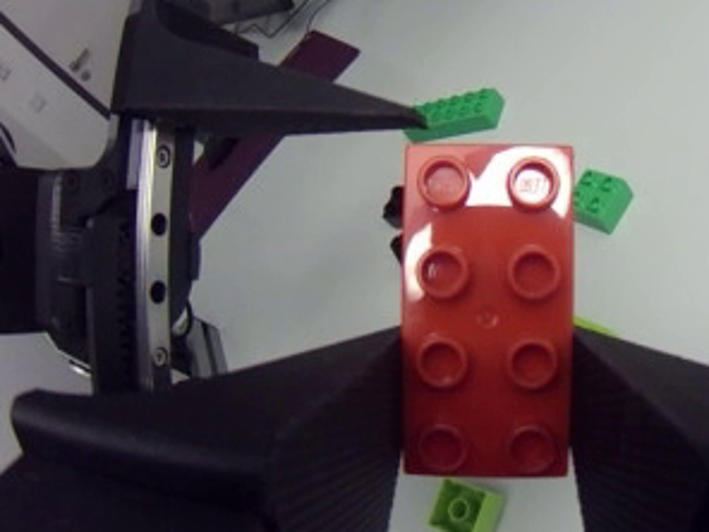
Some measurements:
[request] farther from camera: pixel (664, 288) or pixel (561, 427)?
[reply] pixel (664, 288)
[request] Compute the depth of pixel (137, 293) in camera coordinates. I need it in cm. Digits only.
[reply] 15.6
[request] Estimate the camera's range to pixel (319, 384). I need it in cm. Digits only.
[reply] 6.6
[request] Looking at this photo, would you say pixel (437, 446) is nearer to the camera than pixel (540, 516)? Return a boolean.
[reply] true
[request] How far away from the viewer does pixel (322, 27) sit in cm? Digits only.
[reply] 88.7
